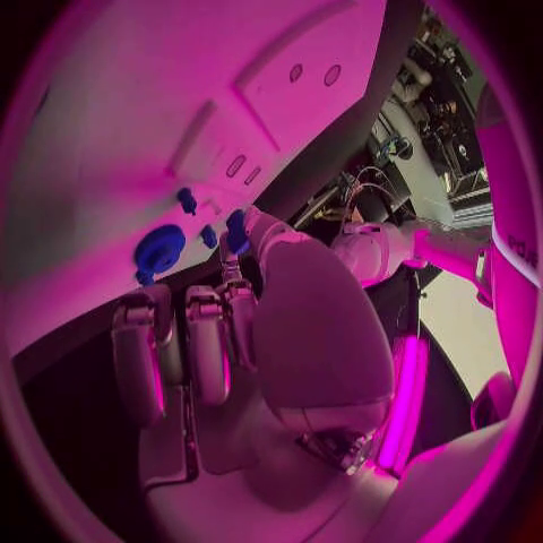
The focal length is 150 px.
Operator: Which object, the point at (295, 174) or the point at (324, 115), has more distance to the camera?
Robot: Probably the point at (295, 174).
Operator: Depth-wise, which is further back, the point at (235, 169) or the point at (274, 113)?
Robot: The point at (235, 169), it's more distant.
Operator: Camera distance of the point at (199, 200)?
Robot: Somewhere near 14.9cm.
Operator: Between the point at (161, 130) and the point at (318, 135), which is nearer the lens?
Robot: The closer one is the point at (161, 130).
